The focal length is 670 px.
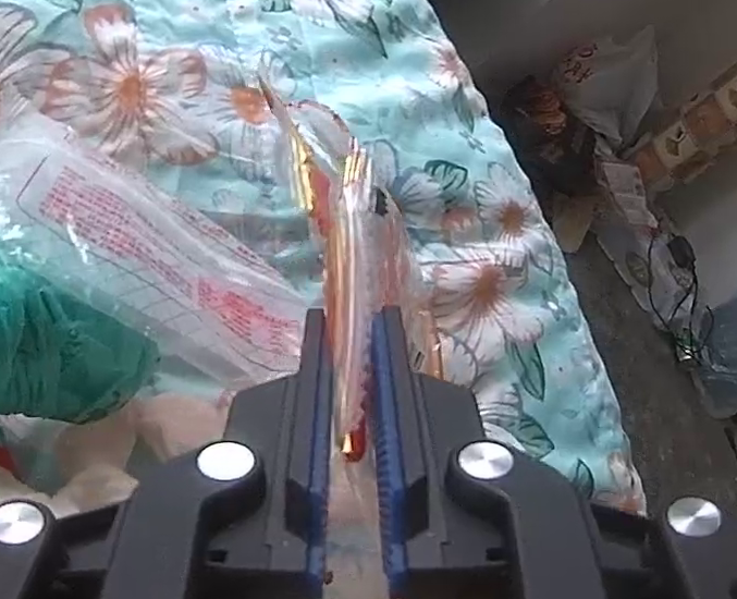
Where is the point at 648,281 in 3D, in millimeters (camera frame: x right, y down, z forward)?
(646, -22, 1456)

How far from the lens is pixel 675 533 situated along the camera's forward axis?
69 millimetres

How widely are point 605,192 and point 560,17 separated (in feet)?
1.309

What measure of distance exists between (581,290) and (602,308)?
7.3 centimetres

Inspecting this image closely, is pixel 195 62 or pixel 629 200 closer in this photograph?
pixel 195 62

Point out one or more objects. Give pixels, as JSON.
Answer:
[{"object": "clear plastic bag", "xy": [168, 235]}]

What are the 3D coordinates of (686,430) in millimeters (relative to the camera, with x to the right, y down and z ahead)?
(717, 325, 1389)

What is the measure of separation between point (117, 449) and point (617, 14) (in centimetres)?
152.9

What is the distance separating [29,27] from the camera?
21.0 cm

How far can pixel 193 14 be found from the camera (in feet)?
0.889

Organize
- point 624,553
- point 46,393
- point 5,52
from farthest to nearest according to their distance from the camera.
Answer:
point 5,52 → point 46,393 → point 624,553

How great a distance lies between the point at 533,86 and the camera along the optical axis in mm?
1421

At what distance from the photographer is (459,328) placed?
301 mm

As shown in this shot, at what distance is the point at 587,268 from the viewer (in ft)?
4.622

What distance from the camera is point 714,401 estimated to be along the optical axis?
4.903 ft

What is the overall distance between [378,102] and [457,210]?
0.220 ft

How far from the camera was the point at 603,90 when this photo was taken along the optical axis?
1469 mm

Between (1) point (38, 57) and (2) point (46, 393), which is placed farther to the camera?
(1) point (38, 57)
